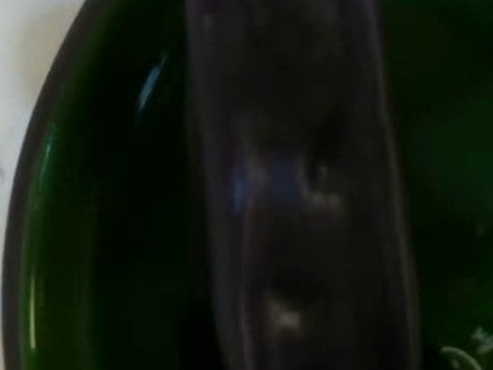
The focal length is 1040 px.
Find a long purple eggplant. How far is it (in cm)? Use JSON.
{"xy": [286, 166], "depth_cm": 15.4}
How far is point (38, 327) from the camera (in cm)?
20.4
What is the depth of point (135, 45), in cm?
20.9
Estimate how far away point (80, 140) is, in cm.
20.8
